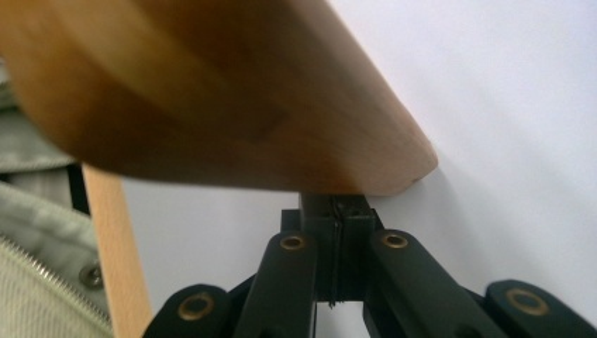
Q: Where along the depth axis is the beige sleeve near (34,226), counting from the camera?
A: 18.6 centimetres
Q: Which one is more distant from the lens: point (140,249) or point (420,271)?
A: point (140,249)
Q: Find the depth of point (14,237).
A: 18.1 centimetres
Q: Depth reading at point (241,300)?
A: 6.2 centimetres
Q: How far do you reckon the beige sleeve near (34,226) is from point (420,271)?
A: 22.4 centimetres
Q: how about point (459,40), is it farther than 10 centimetres from the camera
True or false?
A: true
Q: Distance of point (348,237) from the lens?
A: 7.7 centimetres
